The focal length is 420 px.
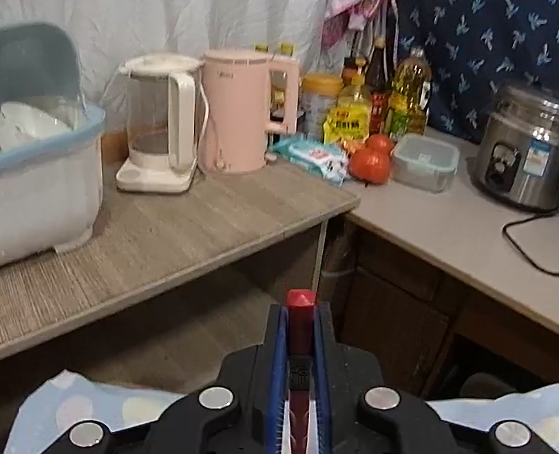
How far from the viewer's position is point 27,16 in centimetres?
57.1

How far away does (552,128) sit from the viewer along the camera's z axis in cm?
74.2

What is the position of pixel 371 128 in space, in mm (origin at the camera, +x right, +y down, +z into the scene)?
(245, -263, 1091)

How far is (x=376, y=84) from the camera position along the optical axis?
108.1 centimetres

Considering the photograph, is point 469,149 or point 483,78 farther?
point 469,149

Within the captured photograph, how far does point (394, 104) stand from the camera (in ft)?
3.445

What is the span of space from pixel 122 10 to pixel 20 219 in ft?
1.480

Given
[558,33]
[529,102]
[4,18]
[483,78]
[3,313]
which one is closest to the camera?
[3,313]

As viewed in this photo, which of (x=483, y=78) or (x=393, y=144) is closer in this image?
(x=393, y=144)

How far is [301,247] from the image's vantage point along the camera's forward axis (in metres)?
0.907

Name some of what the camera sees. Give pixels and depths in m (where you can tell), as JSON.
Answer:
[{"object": "red chopstick", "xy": [301, 310]}, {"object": "wooden counter", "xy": [134, 269], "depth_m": 0.561}]

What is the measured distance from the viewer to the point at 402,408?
2.82 inches

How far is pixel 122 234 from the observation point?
0.625 meters

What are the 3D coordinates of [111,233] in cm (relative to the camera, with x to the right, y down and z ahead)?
(-26.3, 1.2, 62.6)

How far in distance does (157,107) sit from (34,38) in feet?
0.895

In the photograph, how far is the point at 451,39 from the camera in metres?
1.113

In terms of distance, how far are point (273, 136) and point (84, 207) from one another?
0.538 meters

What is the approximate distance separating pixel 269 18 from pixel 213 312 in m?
0.733
